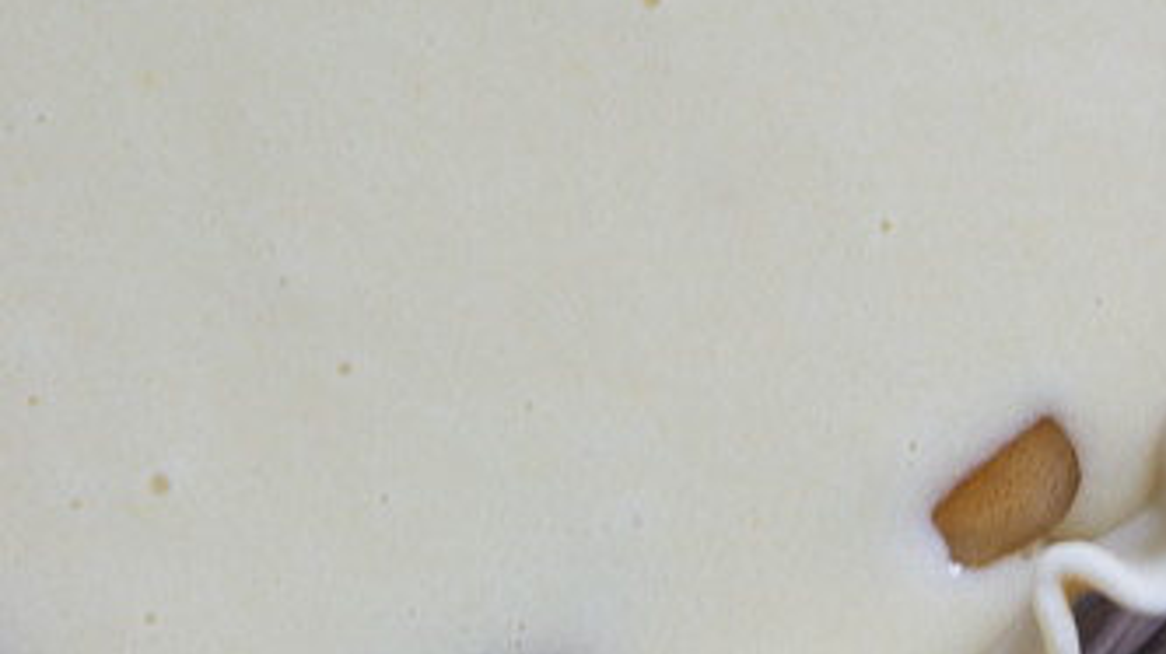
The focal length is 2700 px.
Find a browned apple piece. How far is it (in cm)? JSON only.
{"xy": [1010, 498], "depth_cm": 24.7}
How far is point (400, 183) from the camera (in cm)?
25.2
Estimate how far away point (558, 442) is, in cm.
24.8
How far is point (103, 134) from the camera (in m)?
0.25
